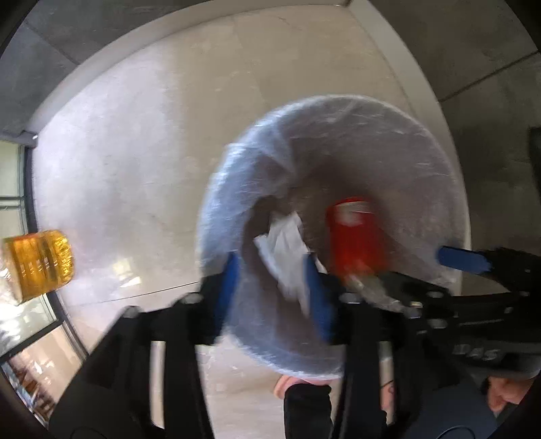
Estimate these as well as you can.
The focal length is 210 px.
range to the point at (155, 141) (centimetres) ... 31.0
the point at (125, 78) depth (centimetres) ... 29.6
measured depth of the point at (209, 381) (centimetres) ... 34.0
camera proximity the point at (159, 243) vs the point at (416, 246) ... point at (416, 246)
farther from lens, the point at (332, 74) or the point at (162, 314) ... point at (332, 74)
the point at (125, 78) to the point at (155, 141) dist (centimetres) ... 20.0
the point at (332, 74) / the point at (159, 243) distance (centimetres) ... 44.1
